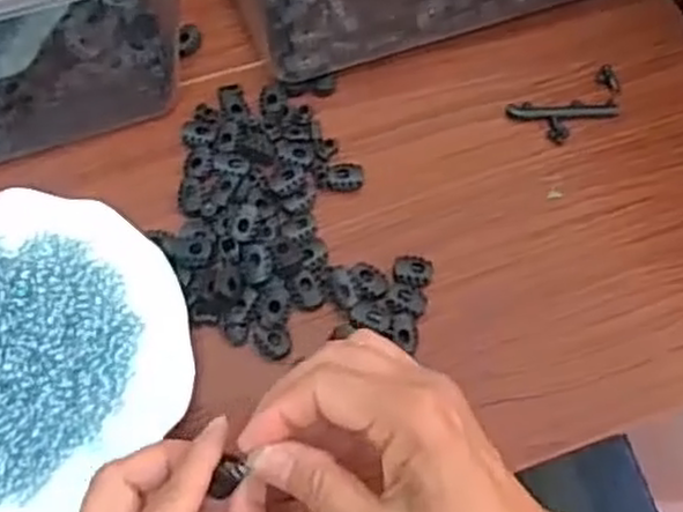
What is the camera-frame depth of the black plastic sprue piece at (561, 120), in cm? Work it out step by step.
Edge pixels: (505, 117), (618, 114)
Physical size across the line of sight ≈ 7.1 cm
Size in pixels = √((618 - 505)² + (117 - 114)²) = 113 px
Focal length ≈ 840 px
Distance = focal length × physical size / size in pixels = 840 × 7.1 / 113 = 52.8 cm
